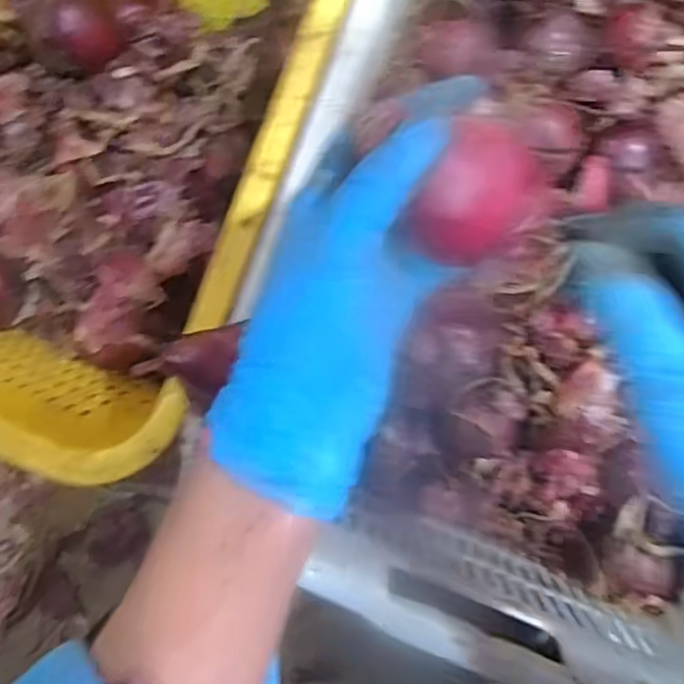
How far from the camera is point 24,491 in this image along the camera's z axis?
79.2 centimetres

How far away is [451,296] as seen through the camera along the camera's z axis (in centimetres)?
63.3

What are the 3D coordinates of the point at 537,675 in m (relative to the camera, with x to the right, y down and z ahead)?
(0.116, 0.197, 0.494)

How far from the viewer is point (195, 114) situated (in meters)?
0.682

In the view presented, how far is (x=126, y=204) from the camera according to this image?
0.643m

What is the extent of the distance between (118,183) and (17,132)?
0.098 metres

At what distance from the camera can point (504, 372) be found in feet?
2.118

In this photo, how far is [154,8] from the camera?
2.162 ft

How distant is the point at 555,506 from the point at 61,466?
1.351ft

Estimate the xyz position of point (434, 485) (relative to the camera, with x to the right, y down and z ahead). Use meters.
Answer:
(0.079, 0.119, 0.683)

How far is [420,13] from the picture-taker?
55.9 centimetres

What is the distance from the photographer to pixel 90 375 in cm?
65.9

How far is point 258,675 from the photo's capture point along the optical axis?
0.292 meters

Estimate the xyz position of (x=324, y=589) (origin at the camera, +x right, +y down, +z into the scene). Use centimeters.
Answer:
(-1.5, 14.7, 48.1)
